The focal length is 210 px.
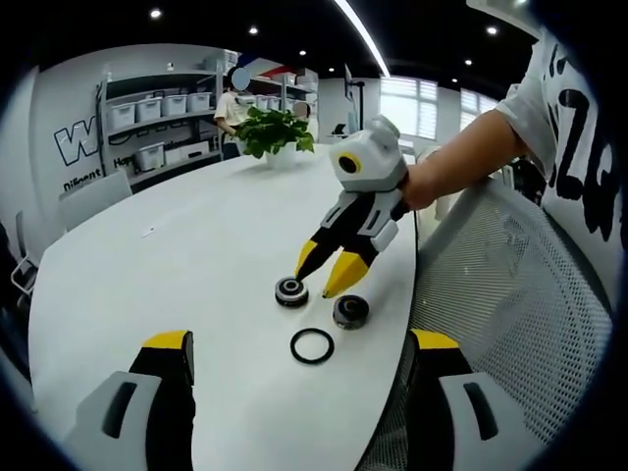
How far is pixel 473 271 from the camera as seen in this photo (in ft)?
0.67

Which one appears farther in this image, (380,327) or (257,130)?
(257,130)

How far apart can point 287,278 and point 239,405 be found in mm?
170

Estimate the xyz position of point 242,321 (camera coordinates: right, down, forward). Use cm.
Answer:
(-8.1, 10.0, 22.9)

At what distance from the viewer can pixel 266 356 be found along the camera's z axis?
19.0 centimetres

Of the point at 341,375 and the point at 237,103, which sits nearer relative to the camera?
the point at 341,375

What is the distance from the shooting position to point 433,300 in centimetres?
24.9

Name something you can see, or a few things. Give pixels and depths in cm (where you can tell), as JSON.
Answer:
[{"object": "ring", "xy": [312, 346]}, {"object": "ringed wheel", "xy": [290, 290], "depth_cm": 24.8}]

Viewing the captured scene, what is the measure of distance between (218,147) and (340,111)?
11.827ft

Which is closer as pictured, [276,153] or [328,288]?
[328,288]

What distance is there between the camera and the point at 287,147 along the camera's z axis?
2.869 feet

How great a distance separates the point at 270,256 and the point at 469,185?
34.7 cm

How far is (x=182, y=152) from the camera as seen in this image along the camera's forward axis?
2022mm

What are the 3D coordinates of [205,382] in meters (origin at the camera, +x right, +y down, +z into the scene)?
(-0.106, 0.146, 0.154)

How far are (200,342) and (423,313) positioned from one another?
0.963ft

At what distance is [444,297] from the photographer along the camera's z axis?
0.23m

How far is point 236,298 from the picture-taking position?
0.26 meters

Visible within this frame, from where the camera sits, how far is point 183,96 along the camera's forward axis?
1.53 meters
